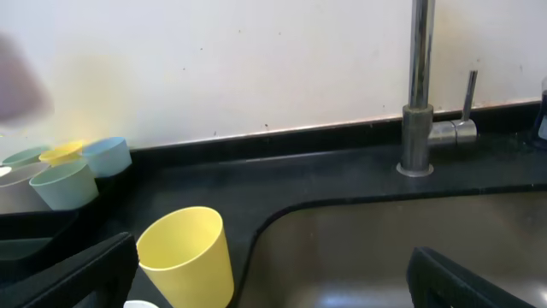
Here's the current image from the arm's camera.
> Okay, pixel x=191, y=131 versus pixel x=294, y=15: which one's closer to the camera? Reply in plain English.
Should be pixel x=294, y=15.
> Depth estimate for pixel x=225, y=215, please. (in inches) Reply in plain English.
About 15.5 inches from the camera.
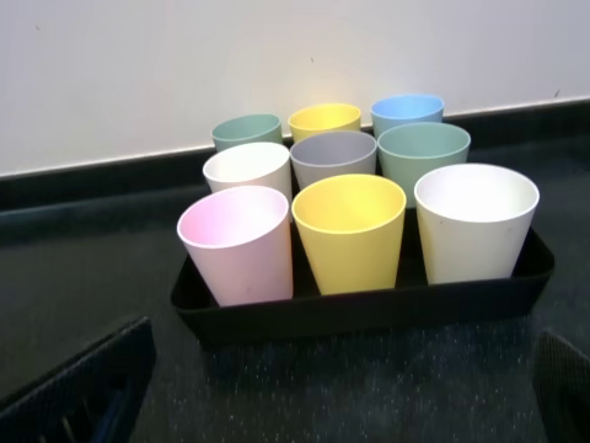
> Okay, pixel x=176, y=190 versus pixel x=106, y=266: which one's closer to the camera? Reply in plain English.
Should be pixel x=106, y=266.
> Depth estimate for pixel x=100, y=54, please. (in inches) Reply in plain English.
About 17.4 inches from the camera.
